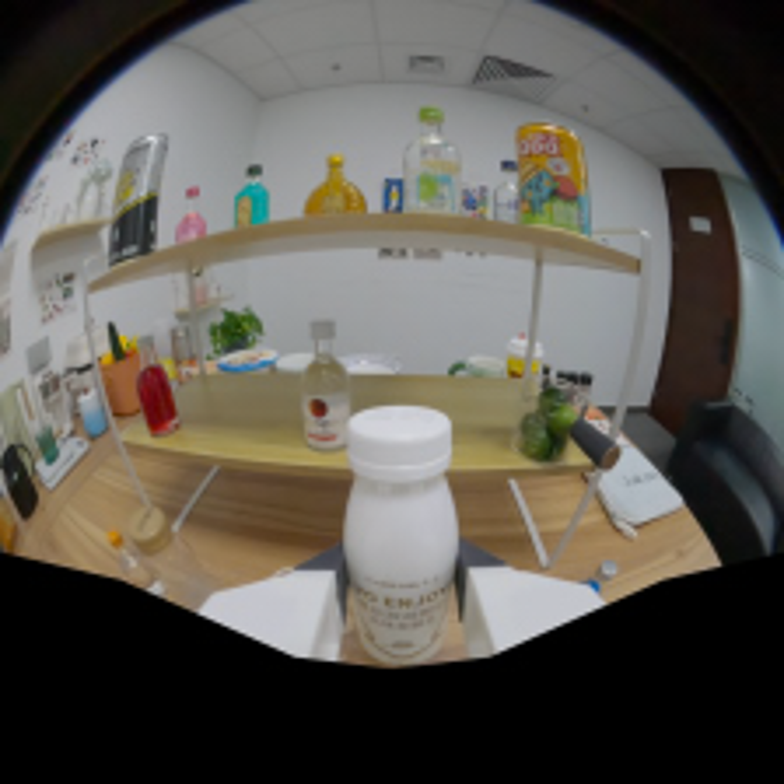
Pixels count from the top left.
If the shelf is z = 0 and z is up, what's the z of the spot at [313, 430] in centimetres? around 2.2 centimetres
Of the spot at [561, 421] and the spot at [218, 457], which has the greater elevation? the spot at [561, 421]
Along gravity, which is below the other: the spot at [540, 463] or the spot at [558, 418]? the spot at [540, 463]
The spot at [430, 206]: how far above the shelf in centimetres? around 17.9 centimetres
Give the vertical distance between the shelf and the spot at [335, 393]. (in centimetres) around 5.2 centimetres
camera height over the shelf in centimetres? around 14.1 centimetres
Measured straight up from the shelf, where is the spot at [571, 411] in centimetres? around 4.7 centimetres
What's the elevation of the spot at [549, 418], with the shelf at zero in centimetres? around 4.0 centimetres
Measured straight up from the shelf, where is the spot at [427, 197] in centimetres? around 18.5 centimetres
